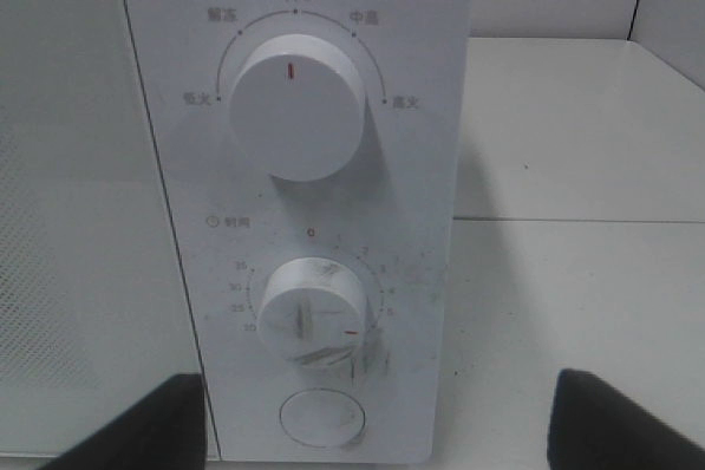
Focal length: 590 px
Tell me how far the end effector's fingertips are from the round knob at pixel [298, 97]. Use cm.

Approx. 8.5cm

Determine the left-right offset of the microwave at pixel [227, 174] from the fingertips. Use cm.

4.6cm left

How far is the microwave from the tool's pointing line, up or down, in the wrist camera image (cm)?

3.1cm up

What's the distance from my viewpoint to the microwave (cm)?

Approx. 18.7cm

